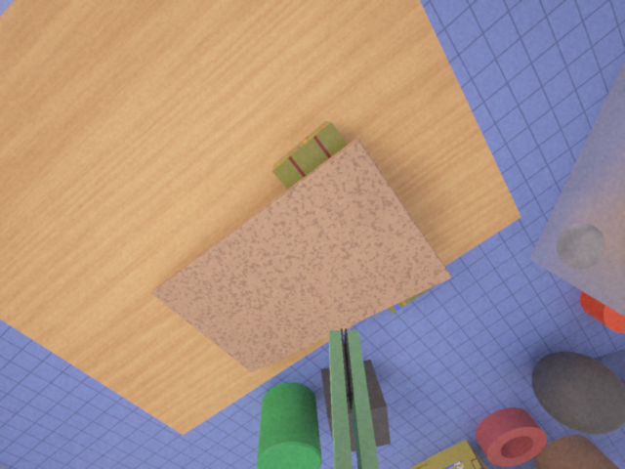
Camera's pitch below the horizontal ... 67 deg
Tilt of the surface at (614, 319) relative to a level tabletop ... 0 deg
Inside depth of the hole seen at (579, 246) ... 2.4cm
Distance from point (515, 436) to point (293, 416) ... 21.4cm
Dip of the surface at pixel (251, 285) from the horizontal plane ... 12 deg
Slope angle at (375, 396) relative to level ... 90 deg
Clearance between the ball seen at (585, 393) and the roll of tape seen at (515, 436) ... 3.0cm
